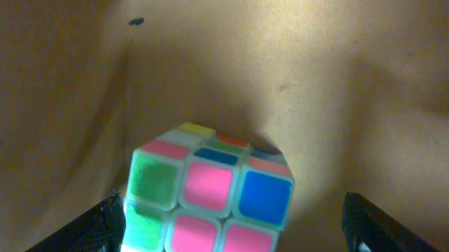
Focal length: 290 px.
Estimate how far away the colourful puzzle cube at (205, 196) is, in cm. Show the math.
True size: about 5.7 cm
Opposite edges: (126, 192), (290, 202)
Size in pixels = sqrt((290 - 126)^2 + (202 - 192)^2) = 164 px
Distance = focal length * true size / size in pixels = 290 * 5.7 / 164 = 10.1 cm
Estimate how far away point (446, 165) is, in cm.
13.5
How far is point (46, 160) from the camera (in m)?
0.120
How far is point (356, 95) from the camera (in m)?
0.145
